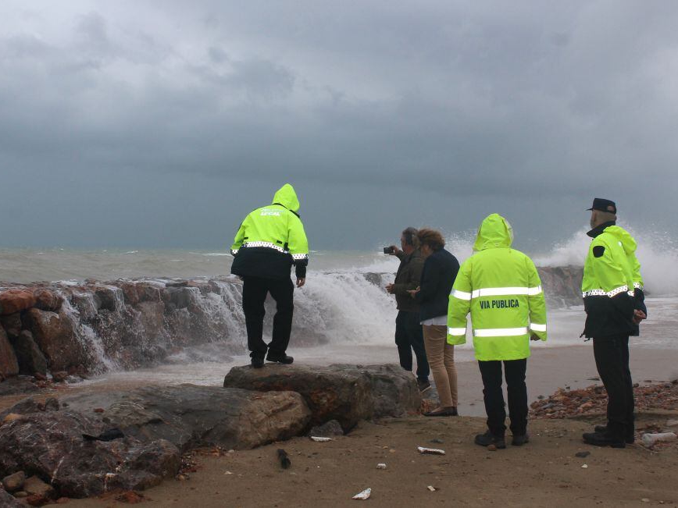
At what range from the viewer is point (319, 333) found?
15955mm

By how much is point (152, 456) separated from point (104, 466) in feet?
1.00

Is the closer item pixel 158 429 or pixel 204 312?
pixel 158 429

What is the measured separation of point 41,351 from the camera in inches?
397

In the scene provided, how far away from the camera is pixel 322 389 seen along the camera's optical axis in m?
6.33

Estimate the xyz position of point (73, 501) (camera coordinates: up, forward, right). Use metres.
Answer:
(-1.42, 4.18, -1.52)

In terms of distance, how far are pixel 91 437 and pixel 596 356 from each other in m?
3.78

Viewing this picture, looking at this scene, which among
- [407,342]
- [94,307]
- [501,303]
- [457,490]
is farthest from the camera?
[94,307]

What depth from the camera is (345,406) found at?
20.9 feet

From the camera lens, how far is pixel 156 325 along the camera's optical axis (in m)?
12.9

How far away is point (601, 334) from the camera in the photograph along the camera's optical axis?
5.59 m

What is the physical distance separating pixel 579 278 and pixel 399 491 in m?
30.4

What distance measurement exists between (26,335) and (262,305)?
16.2ft

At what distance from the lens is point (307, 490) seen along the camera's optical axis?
4.59 meters

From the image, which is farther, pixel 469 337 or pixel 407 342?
pixel 469 337

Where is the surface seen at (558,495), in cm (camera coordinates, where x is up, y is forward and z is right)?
(-150, 452, 136)

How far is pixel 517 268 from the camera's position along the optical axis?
18.7 feet

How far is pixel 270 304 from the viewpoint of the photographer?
54.5 feet

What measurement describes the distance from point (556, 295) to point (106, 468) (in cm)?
2673

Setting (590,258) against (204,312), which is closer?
(590,258)

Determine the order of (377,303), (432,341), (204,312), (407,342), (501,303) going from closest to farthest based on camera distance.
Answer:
(501,303) < (432,341) < (407,342) < (204,312) < (377,303)

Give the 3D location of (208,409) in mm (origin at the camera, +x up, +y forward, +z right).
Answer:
(-1223, 5739, -1023)

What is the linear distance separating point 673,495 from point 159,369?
858 cm
